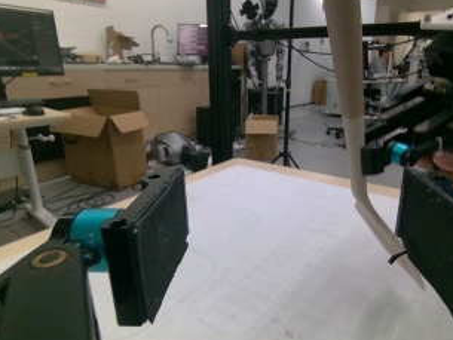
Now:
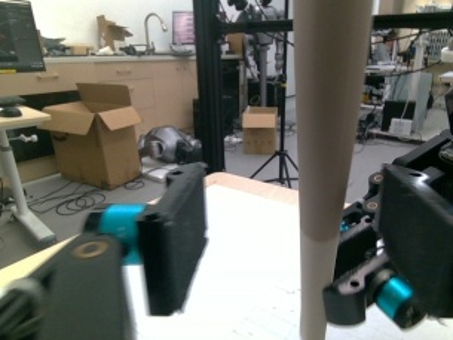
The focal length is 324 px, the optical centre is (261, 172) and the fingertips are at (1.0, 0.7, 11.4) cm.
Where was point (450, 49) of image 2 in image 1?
[425, 21]
